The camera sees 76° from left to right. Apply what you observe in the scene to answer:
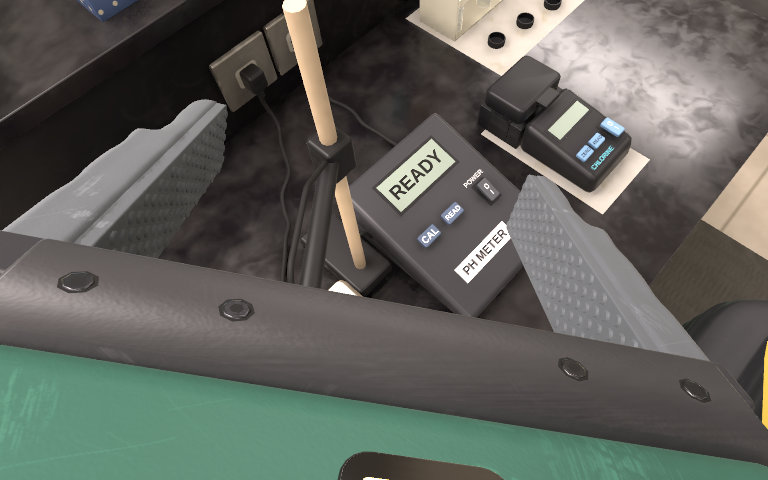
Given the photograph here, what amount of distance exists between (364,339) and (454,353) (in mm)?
13

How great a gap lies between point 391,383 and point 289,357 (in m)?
0.013

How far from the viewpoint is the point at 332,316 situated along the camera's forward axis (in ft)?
0.235

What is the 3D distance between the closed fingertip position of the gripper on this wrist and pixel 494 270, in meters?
0.429

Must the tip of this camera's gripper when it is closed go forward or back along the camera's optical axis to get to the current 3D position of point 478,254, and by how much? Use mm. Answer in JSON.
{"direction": "forward", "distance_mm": 405}

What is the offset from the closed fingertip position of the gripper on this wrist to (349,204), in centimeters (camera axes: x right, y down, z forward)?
(-3.0, -0.8, 28.3)

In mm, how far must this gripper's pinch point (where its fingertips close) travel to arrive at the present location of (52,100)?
451

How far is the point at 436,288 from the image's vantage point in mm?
573

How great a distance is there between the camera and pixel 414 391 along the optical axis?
63 mm

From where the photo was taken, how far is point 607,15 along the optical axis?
80.1cm

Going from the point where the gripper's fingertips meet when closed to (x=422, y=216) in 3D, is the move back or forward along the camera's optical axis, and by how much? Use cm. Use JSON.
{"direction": "forward", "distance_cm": 40.9}

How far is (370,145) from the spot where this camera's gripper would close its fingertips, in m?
0.540

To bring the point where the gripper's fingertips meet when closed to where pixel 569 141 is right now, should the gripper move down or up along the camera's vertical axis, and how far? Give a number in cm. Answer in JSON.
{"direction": "up", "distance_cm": 10.2}

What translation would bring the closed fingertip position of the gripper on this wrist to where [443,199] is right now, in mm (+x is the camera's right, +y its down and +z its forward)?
(76, -24, 420)

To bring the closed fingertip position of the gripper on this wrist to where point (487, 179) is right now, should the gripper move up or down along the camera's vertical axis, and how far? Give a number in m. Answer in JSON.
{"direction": "up", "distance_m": 0.050}

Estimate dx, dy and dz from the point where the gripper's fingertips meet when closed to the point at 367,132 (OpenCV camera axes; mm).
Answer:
(-21, -132, 539)

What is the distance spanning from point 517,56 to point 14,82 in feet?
2.142

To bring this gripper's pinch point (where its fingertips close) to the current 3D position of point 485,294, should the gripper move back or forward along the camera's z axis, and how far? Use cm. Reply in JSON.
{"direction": "forward", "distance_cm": 39.2}

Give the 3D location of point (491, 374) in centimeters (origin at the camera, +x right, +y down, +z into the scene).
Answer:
(1.5, 1.9, 6.9)

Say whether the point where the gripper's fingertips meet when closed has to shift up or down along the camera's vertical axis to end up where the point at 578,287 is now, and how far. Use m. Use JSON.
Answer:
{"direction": "down", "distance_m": 0.039}
